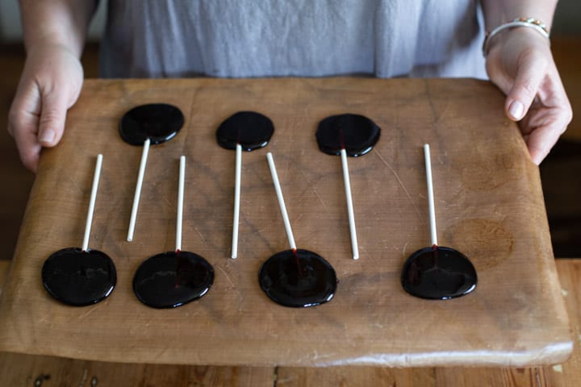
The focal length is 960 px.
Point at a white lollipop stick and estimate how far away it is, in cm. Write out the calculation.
Pixel: (236, 201)
Endpoints: (234, 258), (239, 143)
Apparent span = √((239 − 234)² + (258 − 143)²) = 115 px
Physical span ≈ 9.2 cm
Depth = focal length × physical span ÷ apparent span = 960 × 9.2 ÷ 115 = 76.8 cm
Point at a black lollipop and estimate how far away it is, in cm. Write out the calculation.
Pixel: (436, 261)
Endpoints: (424, 145), (441, 298)
Apparent span = √((441 − 424)² + (298 − 145)²) = 154 px
Physical span ≈ 11.5 cm
Depth = focal length × physical span ÷ apparent span = 960 × 11.5 ÷ 154 = 71.7 cm
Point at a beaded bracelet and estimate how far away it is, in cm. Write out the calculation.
Pixel: (512, 25)
Endpoints: (484, 38), (543, 22)
Apparent span = √((543 − 484)² + (38 − 22)²) = 61 px
Physical span ≈ 5.4 cm
Depth = focal length × physical span ÷ apparent span = 960 × 5.4 ÷ 61 = 85.0 cm
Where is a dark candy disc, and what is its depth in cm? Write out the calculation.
Pixel: (173, 279)
Endpoints: (133, 287), (213, 271)
Apparent span = √((213 − 133)² + (287 − 271)²) = 82 px
Physical span ≈ 6.1 cm
Depth = focal length × physical span ÷ apparent span = 960 × 6.1 ÷ 82 = 71.4 cm
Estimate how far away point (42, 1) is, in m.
0.922
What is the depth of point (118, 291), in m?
0.727
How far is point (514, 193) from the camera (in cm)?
75.9
